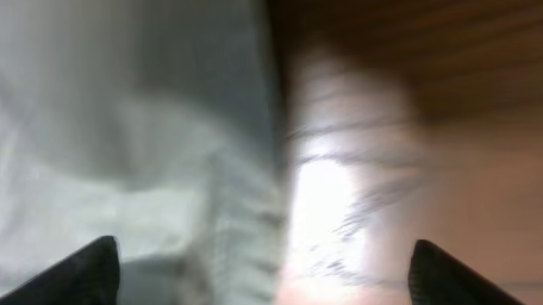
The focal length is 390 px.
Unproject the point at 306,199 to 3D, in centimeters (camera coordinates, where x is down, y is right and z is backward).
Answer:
(1.7, 1.3, -14.1)

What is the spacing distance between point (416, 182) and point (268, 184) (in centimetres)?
5.1

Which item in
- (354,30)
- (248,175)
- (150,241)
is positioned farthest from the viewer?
(150,241)

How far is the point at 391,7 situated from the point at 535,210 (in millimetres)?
83

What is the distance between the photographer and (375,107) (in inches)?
4.81

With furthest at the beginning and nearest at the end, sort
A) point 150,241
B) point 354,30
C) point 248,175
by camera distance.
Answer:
point 150,241 → point 248,175 → point 354,30

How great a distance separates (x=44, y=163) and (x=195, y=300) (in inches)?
3.36

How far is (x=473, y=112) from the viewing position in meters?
0.12

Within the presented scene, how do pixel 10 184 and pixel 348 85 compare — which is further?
pixel 10 184

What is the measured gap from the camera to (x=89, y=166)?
15.0 centimetres

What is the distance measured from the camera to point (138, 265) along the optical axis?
0.17 m

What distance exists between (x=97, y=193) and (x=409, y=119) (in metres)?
0.12

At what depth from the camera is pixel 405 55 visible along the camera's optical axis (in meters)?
0.11

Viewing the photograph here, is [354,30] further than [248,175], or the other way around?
[248,175]

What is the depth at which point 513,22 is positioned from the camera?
10.5cm

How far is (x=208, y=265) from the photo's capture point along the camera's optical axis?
0.531 feet

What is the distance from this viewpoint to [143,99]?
0.439 feet

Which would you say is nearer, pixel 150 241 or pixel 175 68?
pixel 175 68

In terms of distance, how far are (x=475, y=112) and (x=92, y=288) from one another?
0.374ft

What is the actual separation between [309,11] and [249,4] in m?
0.02

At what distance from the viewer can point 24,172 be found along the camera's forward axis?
0.513 ft

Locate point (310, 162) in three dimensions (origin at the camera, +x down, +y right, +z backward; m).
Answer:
(0.003, 0.013, -0.134)

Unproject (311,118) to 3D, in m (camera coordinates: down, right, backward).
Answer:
(-0.011, 0.013, -0.127)
